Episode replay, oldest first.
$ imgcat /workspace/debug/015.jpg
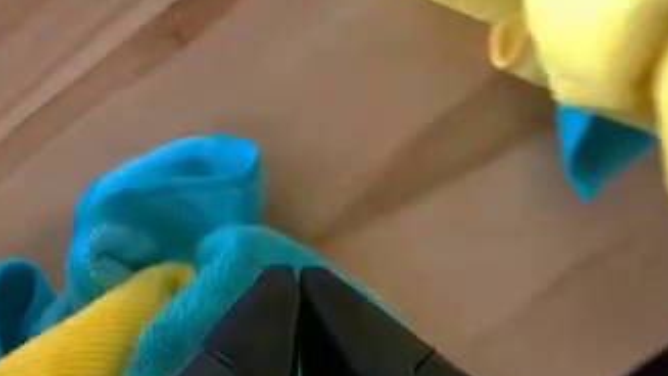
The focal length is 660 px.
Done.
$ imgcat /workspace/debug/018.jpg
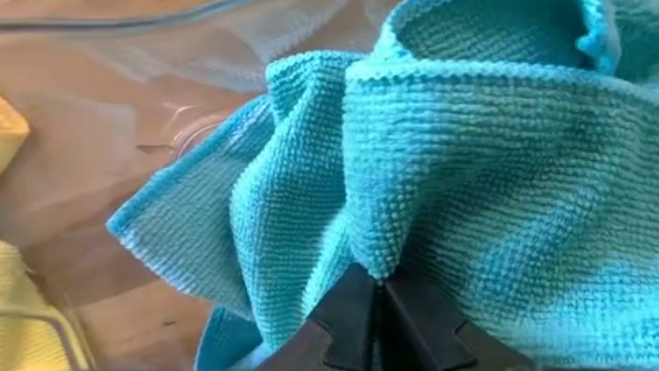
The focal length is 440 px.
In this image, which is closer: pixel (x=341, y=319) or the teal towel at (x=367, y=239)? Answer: pixel (x=341, y=319)
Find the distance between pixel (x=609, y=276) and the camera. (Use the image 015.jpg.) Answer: 28.4 cm
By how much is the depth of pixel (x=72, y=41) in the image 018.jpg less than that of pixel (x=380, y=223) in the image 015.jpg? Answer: 9.1 cm
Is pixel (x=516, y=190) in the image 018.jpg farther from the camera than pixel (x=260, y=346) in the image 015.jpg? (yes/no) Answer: yes
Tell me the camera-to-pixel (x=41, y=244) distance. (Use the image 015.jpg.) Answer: 24.9 cm
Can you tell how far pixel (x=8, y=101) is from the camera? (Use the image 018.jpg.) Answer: 17.9 cm
